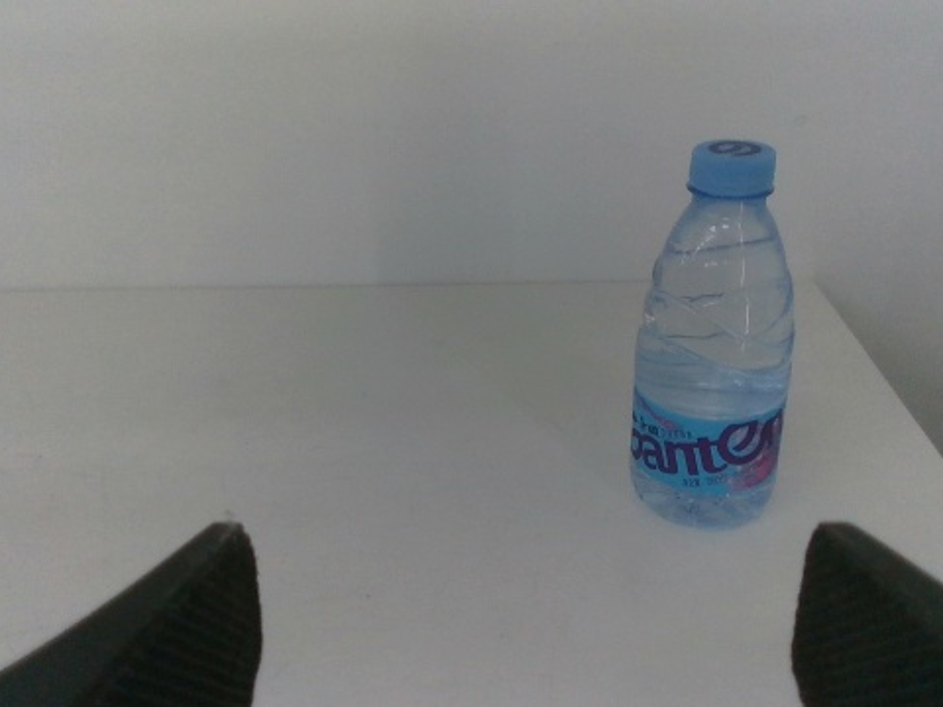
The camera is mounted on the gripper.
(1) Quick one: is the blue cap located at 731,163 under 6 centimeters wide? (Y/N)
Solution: Y
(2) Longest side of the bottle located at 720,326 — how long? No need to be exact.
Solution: From one end to the other, the bottle located at 720,326 is roughly 17 centimeters.
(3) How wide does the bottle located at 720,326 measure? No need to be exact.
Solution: In reality, the bottle located at 720,326 is 6 centimeters wide.
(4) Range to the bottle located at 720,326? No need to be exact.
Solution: From the lens, the bottle located at 720,326 is about 36 centimeters away.
